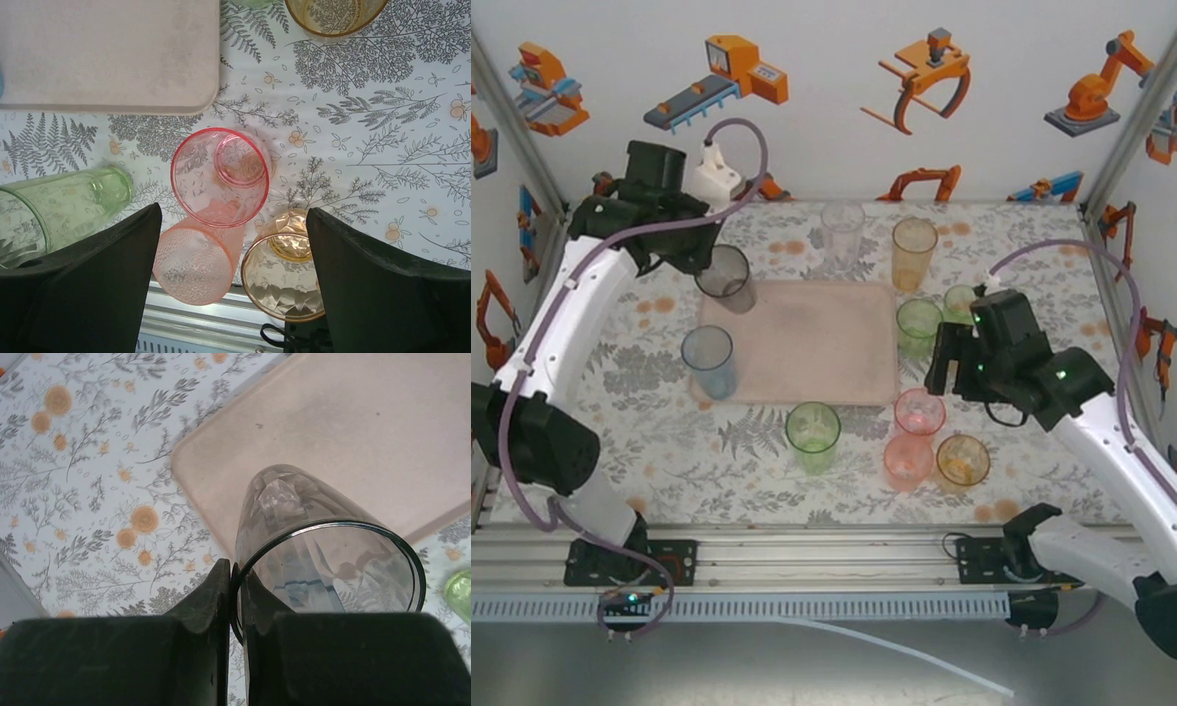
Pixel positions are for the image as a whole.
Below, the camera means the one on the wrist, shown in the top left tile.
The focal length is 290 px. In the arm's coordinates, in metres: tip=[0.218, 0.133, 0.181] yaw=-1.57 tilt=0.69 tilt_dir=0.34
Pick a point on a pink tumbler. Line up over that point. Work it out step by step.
Pink tumbler: pixel (219, 176)
Going straight down, the gripper lands at: (263, 177)
Gap right in the picture ≈ -0.066 m
Gap up in the picture ≈ -0.023 m
Picture right, in the arm's axes = (cos(yaw), sin(yaw)) = (cos(-1.57), sin(-1.57)) = (0.001, -1.000)
Picture up, in the arm's axes = (-sin(yaw), cos(yaw)) = (1.000, 0.001)
Move = gap right · picture right + gap up · picture up = -0.066 · (0.001, -1.000) + (-0.023) · (1.000, 0.001) = (-0.023, 0.066) m
Target = tip + move = (0.218, 0.133) + (-0.023, 0.066) = (0.195, 0.199) m
Length of the move = √((-0.023)² + 0.066²) = 0.070 m
Lined up already (within 0.02 m)? 0.070 ≥ 0.02, so no
